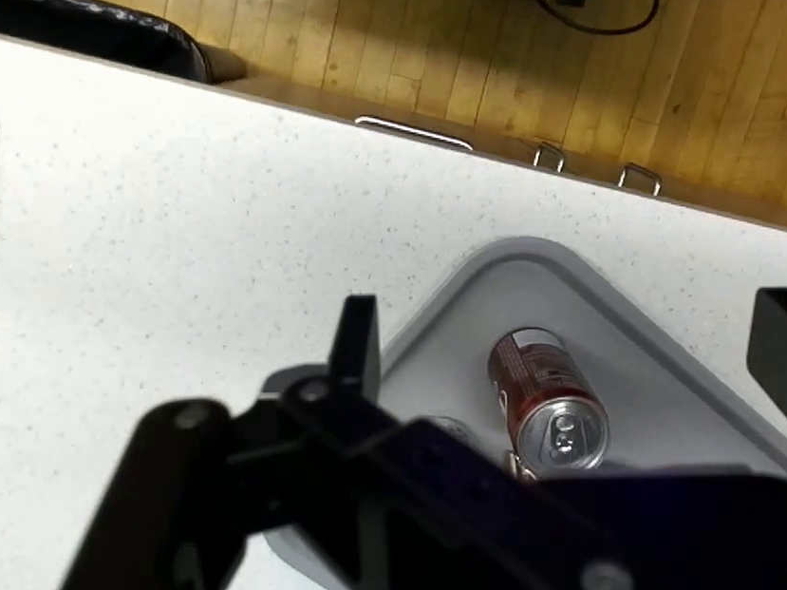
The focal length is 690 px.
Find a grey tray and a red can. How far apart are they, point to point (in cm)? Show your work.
Grey tray: pixel (523, 285), depth ≈ 47.8 cm
Red can: pixel (552, 409), depth ≈ 38.8 cm
Gap in the image plane ≈ 6.4 cm
Depth gap = 47.8 − 38.8 = 9.0 cm
Total distance = √(gap in the image plane² + depth gap²) = √(6.4² + 9.0²) = 11.0 cm
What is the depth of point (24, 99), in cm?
42.5
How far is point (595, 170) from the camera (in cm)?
122.4
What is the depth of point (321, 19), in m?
1.240
